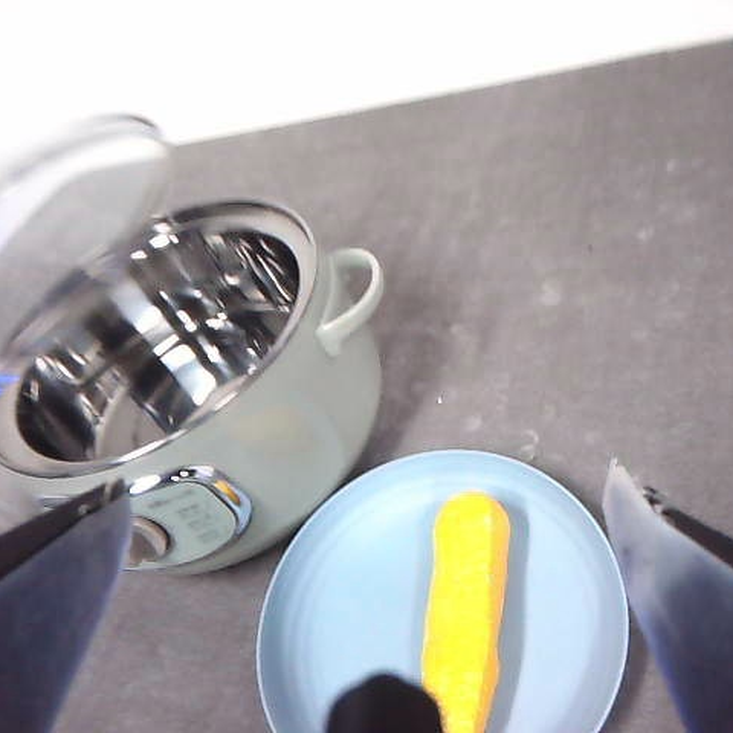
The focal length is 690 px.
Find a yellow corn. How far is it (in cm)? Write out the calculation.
Location: (472, 530)
Edges: (428, 609), (501, 615)
Apparent span = √((501 − 428)² + (615 − 609)²) = 73 px
Actual span ≈ 3.6 cm
Distance from the camera = focal length × actual span ÷ apparent span = 690 × 3.6 ÷ 73 = 34.0 cm
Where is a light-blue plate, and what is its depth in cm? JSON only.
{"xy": [347, 594], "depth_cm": 40.4}
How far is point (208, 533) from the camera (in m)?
0.386
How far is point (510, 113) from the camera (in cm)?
71.0
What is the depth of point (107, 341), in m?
0.488
